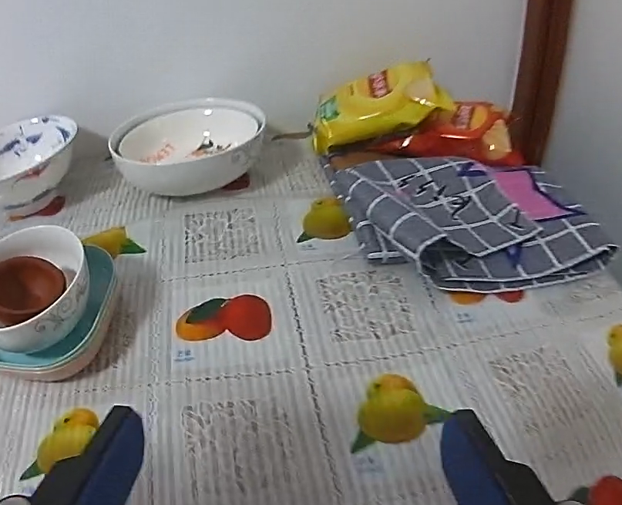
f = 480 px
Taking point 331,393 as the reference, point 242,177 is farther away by 24.0cm.
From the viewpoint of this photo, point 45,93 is 57.3cm away.
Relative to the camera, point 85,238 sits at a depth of 49.0cm.
